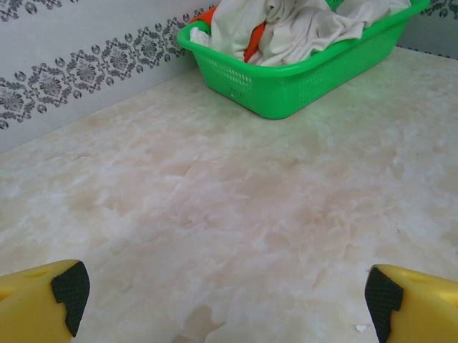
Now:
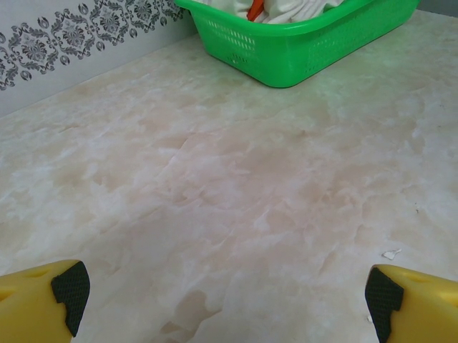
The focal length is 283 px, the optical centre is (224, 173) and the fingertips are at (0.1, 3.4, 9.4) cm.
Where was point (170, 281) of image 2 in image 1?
[178, 297]
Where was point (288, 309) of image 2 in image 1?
[285, 321]
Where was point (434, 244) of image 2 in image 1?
[413, 260]
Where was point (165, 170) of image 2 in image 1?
[172, 196]
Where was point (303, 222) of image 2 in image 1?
[297, 242]
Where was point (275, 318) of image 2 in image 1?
[274, 329]
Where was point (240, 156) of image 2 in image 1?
[239, 182]
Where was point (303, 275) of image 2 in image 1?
[299, 290]
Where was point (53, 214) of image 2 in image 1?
[69, 237]
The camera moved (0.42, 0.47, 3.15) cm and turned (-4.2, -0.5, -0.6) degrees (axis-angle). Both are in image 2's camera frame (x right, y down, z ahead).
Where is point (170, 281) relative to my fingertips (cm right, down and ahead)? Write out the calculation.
Same point in image 1: (178, 297)
Lens distortion: small
With the camera's turn undone = (178, 297) rotated by (4.2, 0.5, 0.6) degrees = (181, 272)
Disparity in x = 181 − 170 = 11 px
Pixels from centre = 181 − 224 = -43 px
Depth = (focal length × move right − pixels from centre × move ahead) ÷ disparity = (283 × 0.42 − (-43) × 3.15) ÷ 11 = (118.86 − (-135.45)) ÷ 11 = 254.31 ÷ 11 = 23.1 cm
Right of the camera = (x − centre x) × depth ÷ focal length = (170 − 224) × 23.1 ÷ 283 = -4.4 cm
Down from the camera = (y − centre y) × depth ÷ focal length = (281 − 173) × 23.1 ÷ 283 = 8.8 cm
From the fingertips = (right, down, depth) − fingertips = (-4.4, 8.8, 23.1) − (0.1, 3.4, 9.4) = (-4.5, 5.4, 13.7) cm
Is that point where the fingertips would close? no
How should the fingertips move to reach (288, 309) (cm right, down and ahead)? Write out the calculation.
Same point in image 1: (285, 321)
Lens distortion: small
With the camera's turn undone = (285, 321) rotated by (4.2, 0.5, 0.6) degrees = (284, 296)
Disparity in y = 296 − 309 = -13 px
Pixels from centre = 296 − 173 = 123 px
Depth = (focal length × move down − pixels from centre × move ahead) ÷ disparity = (283 × 0.47 − 123 × 3.15) ÷ (-13) = (133.01 − 387.45) ÷ (-13) = -254.44 ÷ (-13) = 19.6 cm
Right of the camera = (x − centre x) × depth ÷ focal length = (288 − 224) × 19.6 ÷ 283 = 4.4 cm
Down from the camera = (y − centre y) × depth ÷ focal length = (309 − 173) × 19.6 ÷ 283 = 9.4 cm
From the fingertips = (right, down, depth) − fingertips = (4.4, 9.4, 19.6) − (0.1, 3.4, 9.4) = (4.3, 6.0, 10.2) cm
Is that point where the fingertips would close? no
